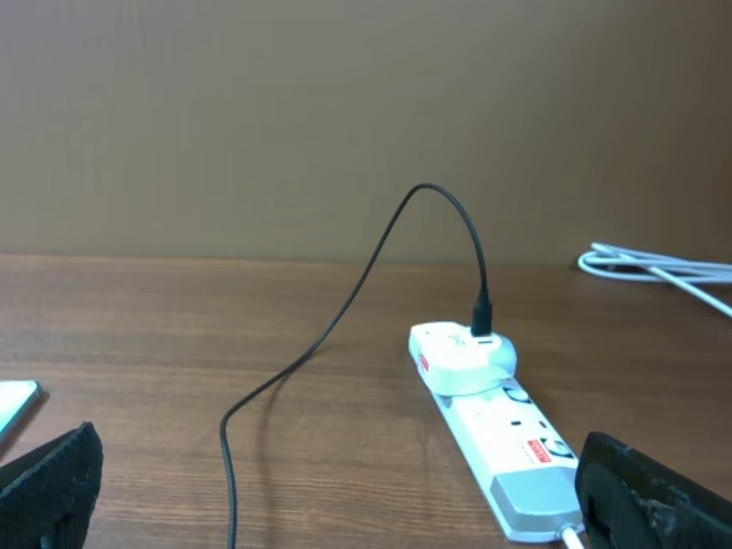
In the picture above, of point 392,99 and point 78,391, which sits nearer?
point 78,391

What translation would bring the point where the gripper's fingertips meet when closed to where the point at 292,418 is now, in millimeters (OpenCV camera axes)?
(-51, 75, 279)

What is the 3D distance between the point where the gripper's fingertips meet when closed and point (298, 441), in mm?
275

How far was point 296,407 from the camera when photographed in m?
0.386

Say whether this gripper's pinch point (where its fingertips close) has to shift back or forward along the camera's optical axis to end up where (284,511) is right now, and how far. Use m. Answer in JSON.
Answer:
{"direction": "forward", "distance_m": 0.204}

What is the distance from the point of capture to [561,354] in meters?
0.472

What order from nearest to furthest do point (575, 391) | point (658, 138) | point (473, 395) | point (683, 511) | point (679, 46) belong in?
point (683, 511) < point (473, 395) < point (575, 391) < point (679, 46) < point (658, 138)

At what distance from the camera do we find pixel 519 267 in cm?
65.5

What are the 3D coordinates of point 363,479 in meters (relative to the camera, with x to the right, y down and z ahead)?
(-0.002, 0.135, 0.326)

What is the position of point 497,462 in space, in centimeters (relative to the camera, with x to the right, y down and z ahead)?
(8.2, 11.8, 31.4)

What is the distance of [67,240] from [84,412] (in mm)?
345

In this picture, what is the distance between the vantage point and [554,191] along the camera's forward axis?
2.041 feet

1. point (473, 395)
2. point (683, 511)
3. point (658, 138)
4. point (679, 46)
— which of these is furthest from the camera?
point (658, 138)

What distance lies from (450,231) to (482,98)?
0.163 m

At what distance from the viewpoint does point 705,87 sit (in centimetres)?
57.4

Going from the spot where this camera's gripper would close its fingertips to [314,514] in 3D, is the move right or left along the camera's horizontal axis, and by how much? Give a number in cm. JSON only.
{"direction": "left", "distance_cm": 2.6}

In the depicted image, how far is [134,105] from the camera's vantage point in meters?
0.554

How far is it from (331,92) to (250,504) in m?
0.434

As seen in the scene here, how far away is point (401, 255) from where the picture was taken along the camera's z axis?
65.1 cm

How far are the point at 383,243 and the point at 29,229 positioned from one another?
0.458 metres

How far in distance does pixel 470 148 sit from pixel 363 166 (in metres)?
0.128

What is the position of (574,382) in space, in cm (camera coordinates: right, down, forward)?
(17.9, 9.3, 43.6)

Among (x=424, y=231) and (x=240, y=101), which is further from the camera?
(x=424, y=231)

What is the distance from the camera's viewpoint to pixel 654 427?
387 mm

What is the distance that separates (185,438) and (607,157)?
0.555 m

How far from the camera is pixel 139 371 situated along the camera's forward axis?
415 mm

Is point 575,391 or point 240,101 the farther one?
point 240,101
